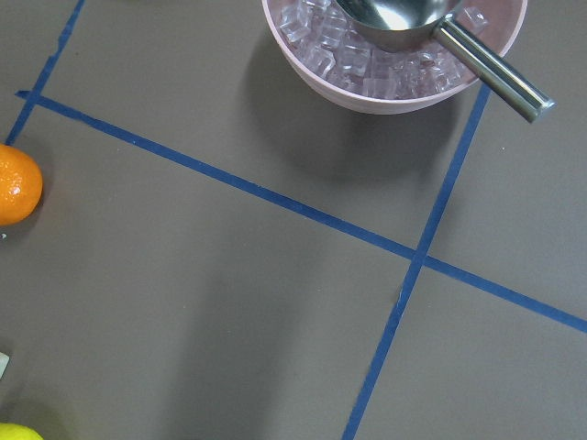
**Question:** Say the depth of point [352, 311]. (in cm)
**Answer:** About 38 cm.

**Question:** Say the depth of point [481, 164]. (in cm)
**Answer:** About 39 cm.

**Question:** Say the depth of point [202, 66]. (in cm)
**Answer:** About 41 cm.

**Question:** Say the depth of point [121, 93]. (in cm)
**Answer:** About 41 cm.

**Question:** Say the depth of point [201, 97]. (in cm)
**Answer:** About 41 cm.

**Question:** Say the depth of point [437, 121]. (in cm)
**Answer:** About 40 cm.

